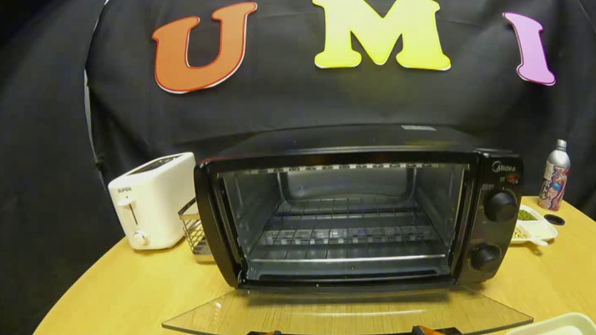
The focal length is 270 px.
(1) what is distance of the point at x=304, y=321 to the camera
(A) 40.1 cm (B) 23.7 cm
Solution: B
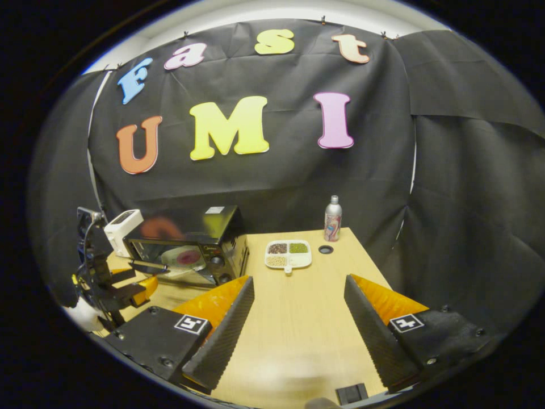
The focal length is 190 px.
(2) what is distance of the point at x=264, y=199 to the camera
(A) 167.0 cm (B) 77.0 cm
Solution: B
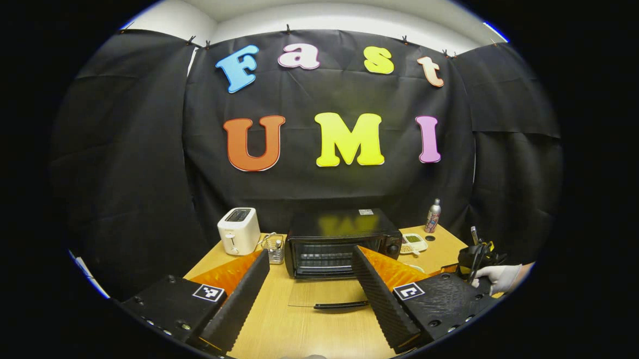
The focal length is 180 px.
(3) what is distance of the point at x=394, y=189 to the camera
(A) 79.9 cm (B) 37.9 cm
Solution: A
